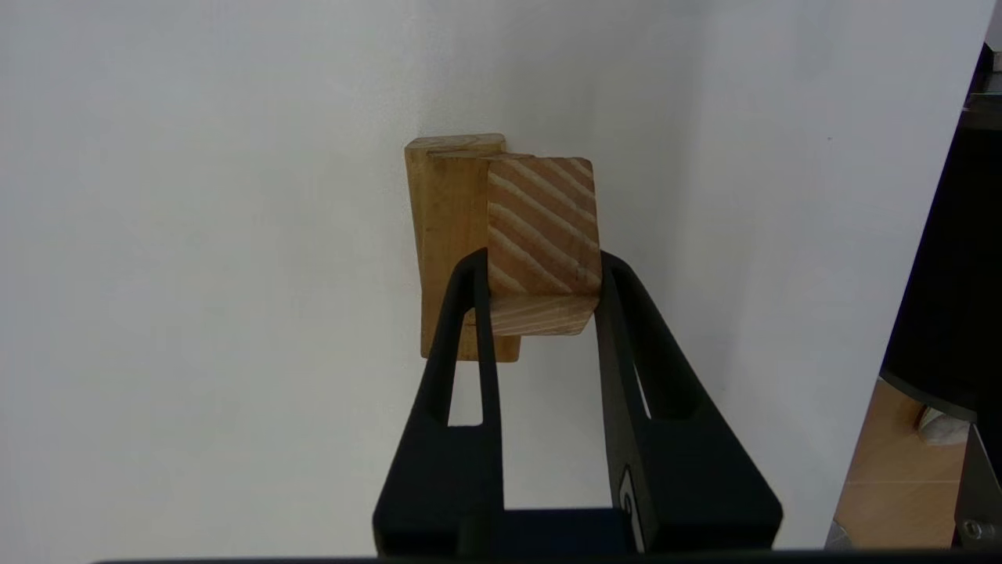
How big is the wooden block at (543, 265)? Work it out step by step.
True size: about 4.3 cm
Edges: (542, 157), (545, 334)
Size in the image = sqrt((545 - 542)^2 + (334 - 157)^2) = 177 px
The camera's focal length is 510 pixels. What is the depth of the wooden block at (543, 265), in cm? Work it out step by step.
Distance from the camera = focal length * true size / size in the image = 510 * 4.3 / 177 = 12.4 cm
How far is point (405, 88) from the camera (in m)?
0.16
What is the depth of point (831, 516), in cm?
23.5
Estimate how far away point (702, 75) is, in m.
0.16
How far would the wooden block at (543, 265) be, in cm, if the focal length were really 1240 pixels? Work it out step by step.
Distance from the camera = focal length * true size / size in the image = 1240 * 4.3 / 177 = 30.1 cm
